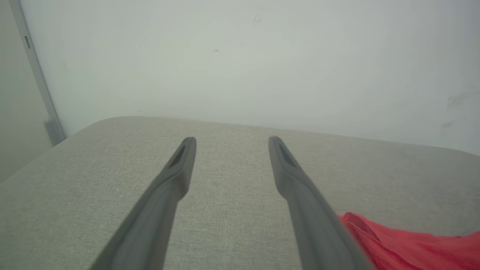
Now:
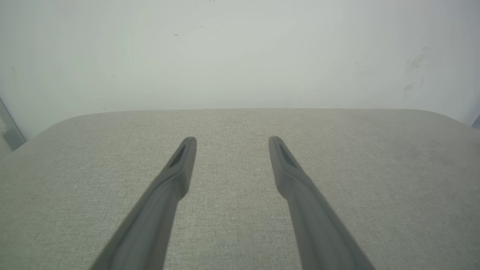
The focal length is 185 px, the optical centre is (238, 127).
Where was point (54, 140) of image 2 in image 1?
[98, 139]
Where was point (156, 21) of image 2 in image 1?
[201, 37]
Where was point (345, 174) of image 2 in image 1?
[384, 216]
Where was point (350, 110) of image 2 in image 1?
[385, 144]
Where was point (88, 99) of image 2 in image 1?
[126, 100]
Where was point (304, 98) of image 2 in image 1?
[334, 123]
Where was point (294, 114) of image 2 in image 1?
[328, 142]
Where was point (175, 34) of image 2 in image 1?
[217, 50]
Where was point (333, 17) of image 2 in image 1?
[374, 47]
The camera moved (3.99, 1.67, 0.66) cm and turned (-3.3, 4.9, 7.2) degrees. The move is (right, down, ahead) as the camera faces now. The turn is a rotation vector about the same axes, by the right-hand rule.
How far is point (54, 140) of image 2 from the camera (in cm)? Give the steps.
In image 1: (98, 139)
Lens distortion: too large to triangulate
Depth by eye ≈ 34.4 cm
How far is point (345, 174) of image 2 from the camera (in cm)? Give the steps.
In image 1: (384, 216)
Lens distortion: too large to triangulate
Depth by eye ≈ 27.1 cm
